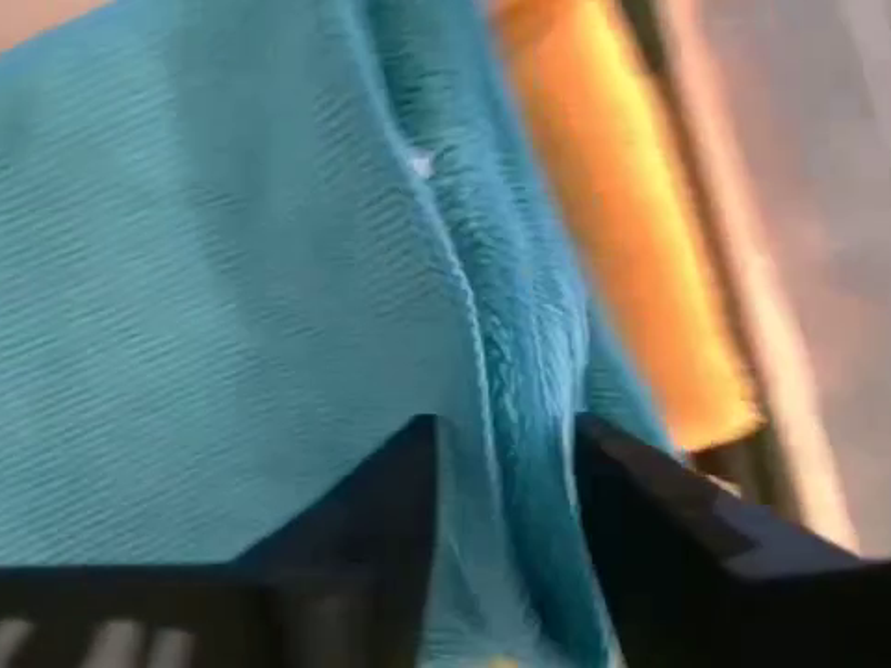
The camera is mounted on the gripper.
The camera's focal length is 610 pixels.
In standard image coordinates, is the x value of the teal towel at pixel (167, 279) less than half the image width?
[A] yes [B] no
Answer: A
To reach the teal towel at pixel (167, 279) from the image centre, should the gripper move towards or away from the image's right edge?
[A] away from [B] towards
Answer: A
